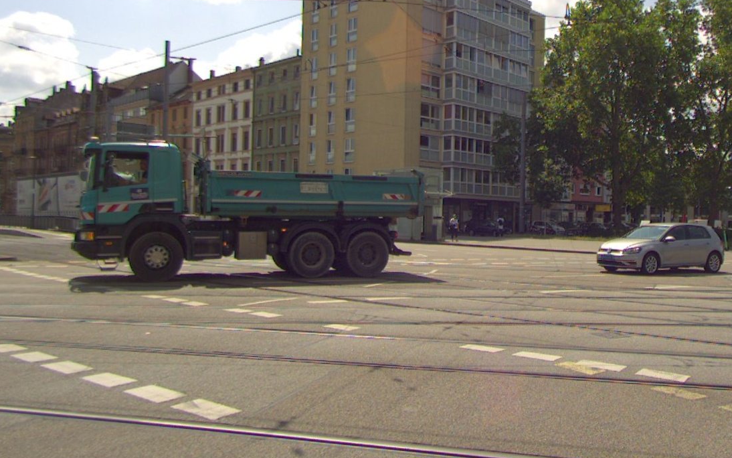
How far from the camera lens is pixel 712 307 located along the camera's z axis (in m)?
9.67

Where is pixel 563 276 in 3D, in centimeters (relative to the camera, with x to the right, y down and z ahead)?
(462, 108, 1504)

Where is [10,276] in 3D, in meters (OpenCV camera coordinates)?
(-7.13, 0.90, 14.87)

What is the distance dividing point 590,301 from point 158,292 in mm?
7324

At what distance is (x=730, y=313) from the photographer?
9206 mm

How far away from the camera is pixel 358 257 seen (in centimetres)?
1670

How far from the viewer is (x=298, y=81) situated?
6798 cm

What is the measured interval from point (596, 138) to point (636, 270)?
35.0 metres

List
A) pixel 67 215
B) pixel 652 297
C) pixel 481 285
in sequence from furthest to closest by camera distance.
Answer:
pixel 67 215
pixel 481 285
pixel 652 297

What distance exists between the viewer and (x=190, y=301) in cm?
1078

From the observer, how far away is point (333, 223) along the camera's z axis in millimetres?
16685

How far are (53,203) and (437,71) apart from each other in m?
31.5

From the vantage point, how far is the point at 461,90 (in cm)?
5897

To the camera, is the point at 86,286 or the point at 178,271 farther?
the point at 178,271

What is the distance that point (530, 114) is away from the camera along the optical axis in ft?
174

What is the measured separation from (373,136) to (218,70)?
28351 millimetres

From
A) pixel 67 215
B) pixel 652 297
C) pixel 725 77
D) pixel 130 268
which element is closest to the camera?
pixel 652 297

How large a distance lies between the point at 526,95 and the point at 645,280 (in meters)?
42.9

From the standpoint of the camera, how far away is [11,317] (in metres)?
9.23

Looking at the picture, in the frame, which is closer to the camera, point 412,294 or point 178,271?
point 412,294

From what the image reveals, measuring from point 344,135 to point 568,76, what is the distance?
21.9m

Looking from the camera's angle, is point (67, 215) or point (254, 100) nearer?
point (67, 215)

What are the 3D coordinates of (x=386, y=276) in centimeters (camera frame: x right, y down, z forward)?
(48, 101, 1499)
